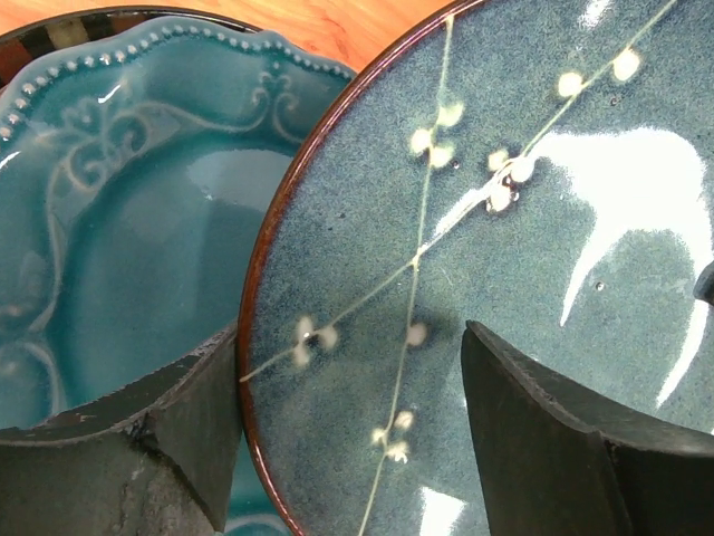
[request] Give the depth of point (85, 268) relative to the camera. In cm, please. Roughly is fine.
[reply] ~15 cm.
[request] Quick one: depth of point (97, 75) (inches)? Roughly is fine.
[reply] ~6 in.
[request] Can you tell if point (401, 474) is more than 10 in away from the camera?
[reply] No.
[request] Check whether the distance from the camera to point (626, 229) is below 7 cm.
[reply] No.
